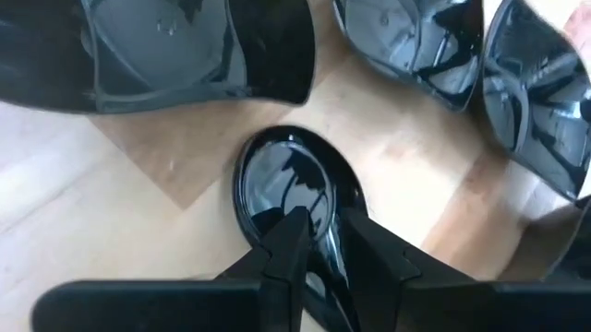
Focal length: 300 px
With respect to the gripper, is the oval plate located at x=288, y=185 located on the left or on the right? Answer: left
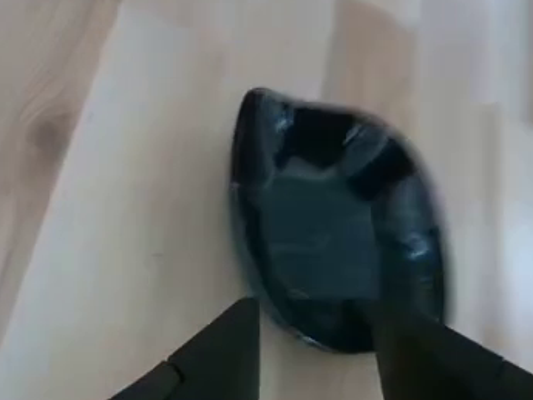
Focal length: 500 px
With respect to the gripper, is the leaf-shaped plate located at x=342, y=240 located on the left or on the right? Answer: right
